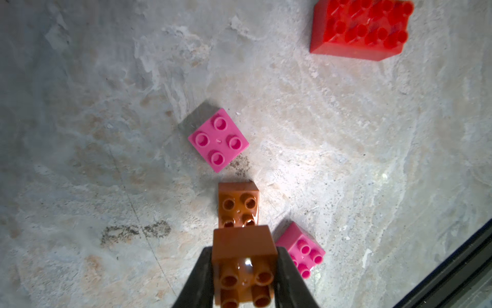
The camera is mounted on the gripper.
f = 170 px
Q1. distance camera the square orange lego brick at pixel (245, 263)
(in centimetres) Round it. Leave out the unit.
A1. 8

